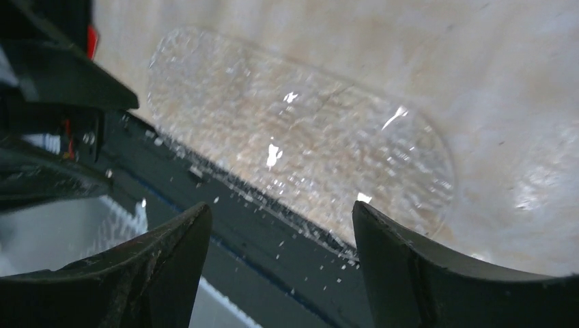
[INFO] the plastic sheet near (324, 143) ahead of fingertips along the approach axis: 7.3 cm.
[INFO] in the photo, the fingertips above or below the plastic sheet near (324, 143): Below.
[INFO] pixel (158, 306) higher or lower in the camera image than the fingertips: Lower.
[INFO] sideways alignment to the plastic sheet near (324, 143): 3.0 cm to the right.
